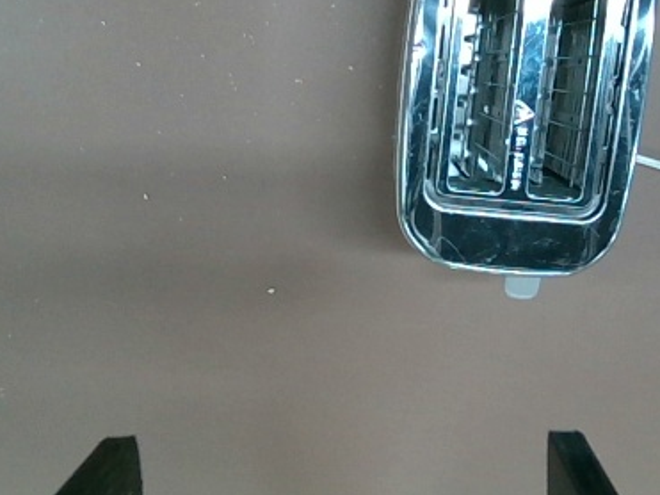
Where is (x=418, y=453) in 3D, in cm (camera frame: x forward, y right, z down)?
(67.9, 8.7, 19.9)

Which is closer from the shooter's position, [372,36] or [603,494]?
[603,494]

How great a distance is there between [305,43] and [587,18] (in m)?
0.252

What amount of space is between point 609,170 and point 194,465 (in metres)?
0.488

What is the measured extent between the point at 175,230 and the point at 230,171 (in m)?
0.075

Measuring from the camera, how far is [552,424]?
660mm

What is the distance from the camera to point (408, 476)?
68.5 cm

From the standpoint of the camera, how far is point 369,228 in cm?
62.8

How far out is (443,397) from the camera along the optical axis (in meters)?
0.662

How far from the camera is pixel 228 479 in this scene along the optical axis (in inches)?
27.61

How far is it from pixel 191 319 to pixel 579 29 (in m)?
0.427

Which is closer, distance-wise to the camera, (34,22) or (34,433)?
(34,22)

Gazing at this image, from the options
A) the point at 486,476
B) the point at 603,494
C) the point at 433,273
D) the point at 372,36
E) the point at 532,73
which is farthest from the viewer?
the point at 486,476

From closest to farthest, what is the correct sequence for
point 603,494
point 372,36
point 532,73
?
1. point 603,494
2. point 532,73
3. point 372,36

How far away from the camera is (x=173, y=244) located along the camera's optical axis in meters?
0.647

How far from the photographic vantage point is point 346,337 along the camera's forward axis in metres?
0.655

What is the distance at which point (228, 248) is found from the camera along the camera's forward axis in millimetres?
643

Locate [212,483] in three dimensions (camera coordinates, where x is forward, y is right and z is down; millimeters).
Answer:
(703, -113, 230)

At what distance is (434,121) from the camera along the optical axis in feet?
1.403

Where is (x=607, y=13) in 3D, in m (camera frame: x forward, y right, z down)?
(0.403, 0.172, -0.145)

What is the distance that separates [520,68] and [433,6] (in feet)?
0.219

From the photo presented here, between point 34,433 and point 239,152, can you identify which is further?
point 34,433

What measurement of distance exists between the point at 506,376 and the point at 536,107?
31.6 cm
